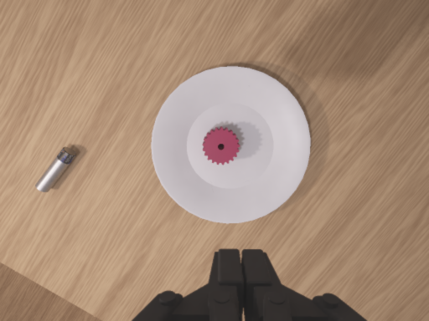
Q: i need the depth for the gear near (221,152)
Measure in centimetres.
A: 37.5 centimetres.
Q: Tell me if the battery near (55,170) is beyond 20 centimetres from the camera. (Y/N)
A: Y.
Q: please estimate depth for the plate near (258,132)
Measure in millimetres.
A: 393 millimetres.
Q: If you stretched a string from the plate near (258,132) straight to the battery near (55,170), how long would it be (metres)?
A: 0.265 metres.
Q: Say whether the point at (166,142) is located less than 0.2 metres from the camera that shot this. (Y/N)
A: N.
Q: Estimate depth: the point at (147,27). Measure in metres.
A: 0.373 metres.
